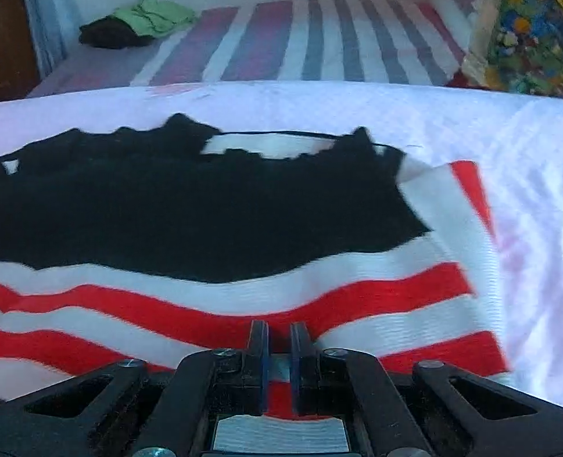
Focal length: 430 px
estimated depth of pixel (394,98): 33.1 cm
pixel (486,4) depth value: 100.6 cm
pixel (444,279)/pixel (404,166) farther from lens: pixel (404,166)
